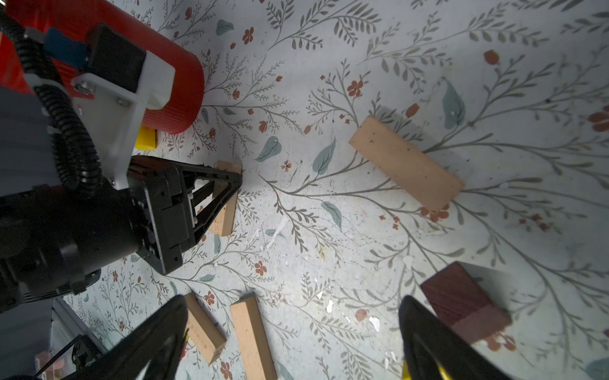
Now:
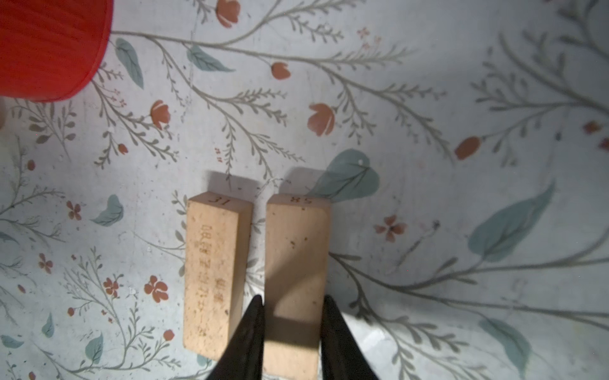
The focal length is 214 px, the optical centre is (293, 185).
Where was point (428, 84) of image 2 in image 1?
[294, 109]
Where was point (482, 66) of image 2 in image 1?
[308, 101]
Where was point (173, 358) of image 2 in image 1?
[204, 252]
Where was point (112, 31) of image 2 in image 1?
[201, 105]
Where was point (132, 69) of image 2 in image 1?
[205, 118]
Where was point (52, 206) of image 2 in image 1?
hidden
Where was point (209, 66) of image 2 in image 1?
[229, 113]
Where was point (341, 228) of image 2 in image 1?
[270, 169]
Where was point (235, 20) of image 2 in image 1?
[238, 97]
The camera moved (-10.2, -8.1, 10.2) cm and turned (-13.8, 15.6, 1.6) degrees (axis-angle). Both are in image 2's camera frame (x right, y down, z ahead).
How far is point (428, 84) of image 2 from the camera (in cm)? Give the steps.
Match in image 1: (294, 109)
Lens distortion: small
With the camera's turn undone = (294, 109) rotated by (13.8, -15.6, -1.6) degrees = (227, 40)
Shift in x = 227 - 428 = -201 px
Pixels from centre = 227 - 293 = -66 px
Depth = (focal length × move right - pixels from centre × move ahead) / shift = (214 × (-10.2) - (-66) × 10.2) / (-201) = (-2182.8 - (-673.2)) / (-201) = -1509.6 / (-201) = 7.5 cm
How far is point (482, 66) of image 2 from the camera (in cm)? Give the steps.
Match in image 1: (308, 101)
Lens distortion: small, but non-square pixels can throw off triangulation
Depth by eye ≈ 7.0 cm
